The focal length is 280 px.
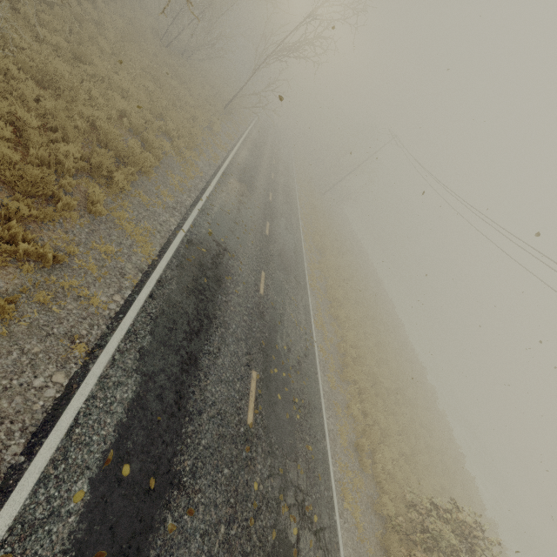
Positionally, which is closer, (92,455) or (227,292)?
(92,455)

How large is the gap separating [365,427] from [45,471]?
1088cm

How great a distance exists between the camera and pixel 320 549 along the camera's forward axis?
6441 mm

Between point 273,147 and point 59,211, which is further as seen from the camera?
point 273,147

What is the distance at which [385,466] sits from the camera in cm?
1105

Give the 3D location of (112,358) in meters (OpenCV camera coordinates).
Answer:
(-3.11, 1.49, 5.23)

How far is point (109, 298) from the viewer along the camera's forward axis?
6.01m

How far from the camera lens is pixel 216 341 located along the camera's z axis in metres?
7.45

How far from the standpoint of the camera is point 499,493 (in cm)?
2717

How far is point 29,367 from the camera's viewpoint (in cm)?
433

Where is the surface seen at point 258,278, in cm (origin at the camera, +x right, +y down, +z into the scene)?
(-83, -2, 1127)

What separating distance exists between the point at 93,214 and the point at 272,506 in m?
7.96

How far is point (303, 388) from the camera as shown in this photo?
9523 mm

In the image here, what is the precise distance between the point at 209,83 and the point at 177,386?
2497 cm

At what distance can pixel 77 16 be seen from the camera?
11.4 metres

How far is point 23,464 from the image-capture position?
366 centimetres

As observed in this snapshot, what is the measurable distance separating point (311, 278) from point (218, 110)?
1486 cm

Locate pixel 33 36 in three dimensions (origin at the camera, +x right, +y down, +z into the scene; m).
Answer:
(-7.77, -7.66, 8.84)

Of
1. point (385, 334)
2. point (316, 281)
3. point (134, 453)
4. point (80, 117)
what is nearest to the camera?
point (134, 453)

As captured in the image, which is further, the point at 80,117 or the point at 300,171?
the point at 300,171

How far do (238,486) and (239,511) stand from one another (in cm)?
40

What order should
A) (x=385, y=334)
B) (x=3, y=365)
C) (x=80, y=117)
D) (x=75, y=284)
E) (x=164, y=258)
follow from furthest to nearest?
1. (x=385, y=334)
2. (x=80, y=117)
3. (x=164, y=258)
4. (x=75, y=284)
5. (x=3, y=365)
